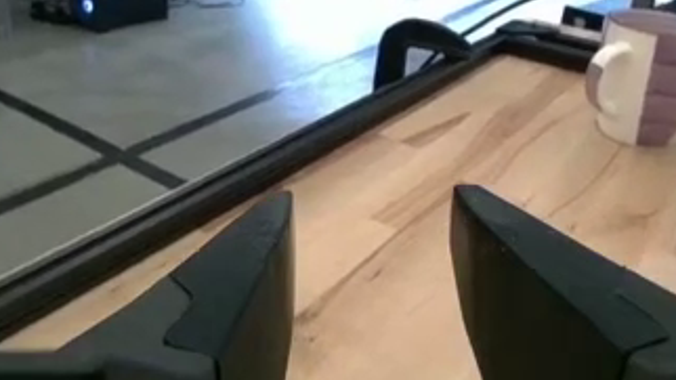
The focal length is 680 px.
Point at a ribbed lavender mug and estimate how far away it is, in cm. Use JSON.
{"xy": [651, 59], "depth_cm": 54.3}
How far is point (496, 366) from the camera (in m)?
0.087
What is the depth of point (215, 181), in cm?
45.6
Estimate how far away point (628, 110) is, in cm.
56.8
